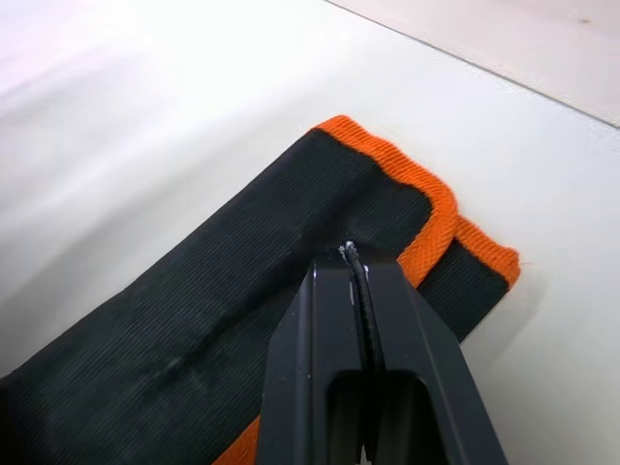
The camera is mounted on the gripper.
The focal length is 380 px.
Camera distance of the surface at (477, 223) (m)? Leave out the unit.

0.107

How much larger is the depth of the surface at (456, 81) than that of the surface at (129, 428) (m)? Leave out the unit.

0.061

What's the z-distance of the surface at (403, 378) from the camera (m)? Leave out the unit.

0.057

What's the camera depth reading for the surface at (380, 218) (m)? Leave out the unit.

0.112

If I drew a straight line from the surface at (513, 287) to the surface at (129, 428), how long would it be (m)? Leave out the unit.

0.099

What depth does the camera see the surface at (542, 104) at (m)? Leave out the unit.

0.134

